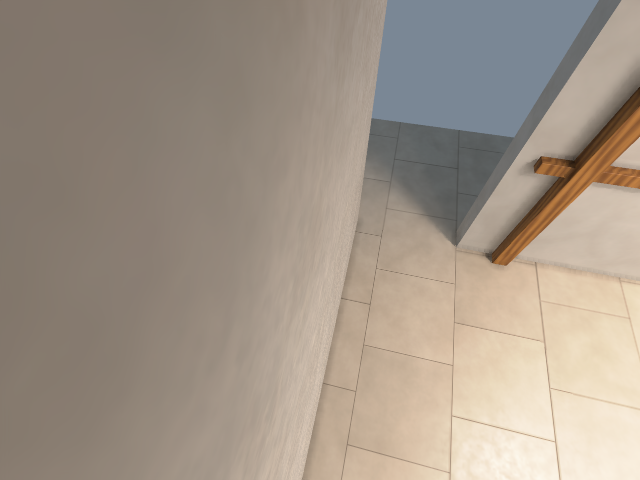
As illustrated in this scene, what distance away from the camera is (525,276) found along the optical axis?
2281mm

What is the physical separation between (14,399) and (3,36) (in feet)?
0.33

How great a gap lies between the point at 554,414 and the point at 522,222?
110.4 centimetres

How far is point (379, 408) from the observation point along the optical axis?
6.159 ft

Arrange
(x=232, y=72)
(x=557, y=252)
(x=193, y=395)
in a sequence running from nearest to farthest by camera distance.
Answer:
(x=232, y=72) < (x=193, y=395) < (x=557, y=252)

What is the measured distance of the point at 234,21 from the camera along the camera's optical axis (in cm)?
18.4

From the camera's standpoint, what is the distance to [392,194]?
2.68 meters

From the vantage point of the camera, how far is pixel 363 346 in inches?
81.06

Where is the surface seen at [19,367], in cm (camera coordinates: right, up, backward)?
(-9.1, -3.9, -9.9)

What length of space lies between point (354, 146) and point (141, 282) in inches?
39.45

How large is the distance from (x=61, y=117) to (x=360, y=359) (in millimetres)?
2097

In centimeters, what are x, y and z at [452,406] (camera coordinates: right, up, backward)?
(76.0, -95.5, -187.4)

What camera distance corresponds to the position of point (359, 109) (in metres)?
1.00

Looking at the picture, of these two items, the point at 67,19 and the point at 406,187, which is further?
the point at 406,187

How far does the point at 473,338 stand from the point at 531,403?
0.44 m

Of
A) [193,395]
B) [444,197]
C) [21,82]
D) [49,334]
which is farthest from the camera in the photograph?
[444,197]

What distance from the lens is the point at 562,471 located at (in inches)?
67.22

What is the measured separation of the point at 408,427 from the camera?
1.82 metres

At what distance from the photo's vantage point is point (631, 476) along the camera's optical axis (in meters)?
1.69

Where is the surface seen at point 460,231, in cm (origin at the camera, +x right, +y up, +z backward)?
(102.2, 6.2, -237.8)

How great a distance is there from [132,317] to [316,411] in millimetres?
1975

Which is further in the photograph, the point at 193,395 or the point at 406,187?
the point at 406,187

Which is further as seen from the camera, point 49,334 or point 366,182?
point 366,182
